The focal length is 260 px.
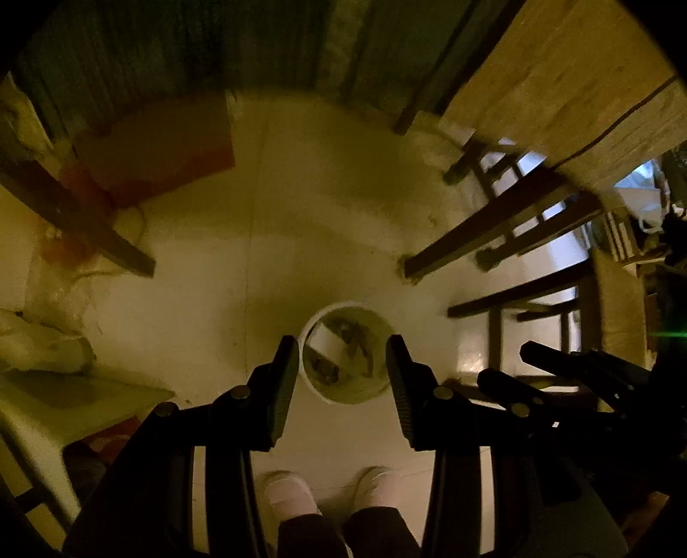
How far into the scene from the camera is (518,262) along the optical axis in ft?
2.574

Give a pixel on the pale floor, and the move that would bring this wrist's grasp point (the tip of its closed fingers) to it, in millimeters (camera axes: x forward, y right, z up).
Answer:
(301, 241), offset (493, -100, 121)

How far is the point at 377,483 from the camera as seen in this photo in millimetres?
468

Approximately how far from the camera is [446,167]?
80.9 centimetres

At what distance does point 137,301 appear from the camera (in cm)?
49.2

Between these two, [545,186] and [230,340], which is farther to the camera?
[230,340]

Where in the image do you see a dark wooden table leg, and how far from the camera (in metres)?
(494, 225), 0.354 metres

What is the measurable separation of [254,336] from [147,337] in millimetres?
270

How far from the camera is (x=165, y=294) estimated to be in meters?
0.515

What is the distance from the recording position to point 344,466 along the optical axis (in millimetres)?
503

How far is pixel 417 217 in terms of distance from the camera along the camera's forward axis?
719mm

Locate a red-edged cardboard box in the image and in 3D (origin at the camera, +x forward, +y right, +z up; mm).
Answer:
(159, 146), at (419, -400, 284)

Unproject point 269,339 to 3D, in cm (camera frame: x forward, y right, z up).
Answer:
(55.0, -16.0, -13.7)

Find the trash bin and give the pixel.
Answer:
(347, 353)

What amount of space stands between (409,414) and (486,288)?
763 millimetres

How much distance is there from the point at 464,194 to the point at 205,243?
2.616ft

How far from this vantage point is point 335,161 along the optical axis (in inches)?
27.85

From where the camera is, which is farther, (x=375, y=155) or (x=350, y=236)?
(x=375, y=155)

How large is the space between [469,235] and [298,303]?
15.09 inches

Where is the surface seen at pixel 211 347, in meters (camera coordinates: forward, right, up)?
(0.514, -0.289, -0.156)
